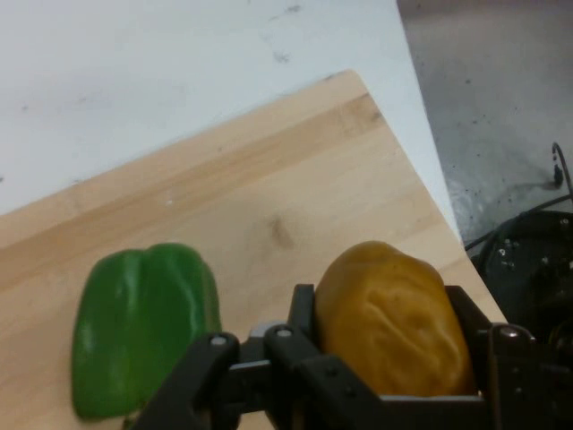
[request] Can you tell how far the potato at (x=394, y=314) is from the camera?
[a] 0.143 metres
[b] 0.094 metres
[reply] a
[request] pixel (x=463, y=252) vs pixel (x=298, y=40), which is further away
[a] pixel (x=463, y=252)
[b] pixel (x=298, y=40)
[reply] b
[request] distance camera the board at (x=269, y=178)
[a] 0.345 metres
[b] 0.188 metres
[reply] a
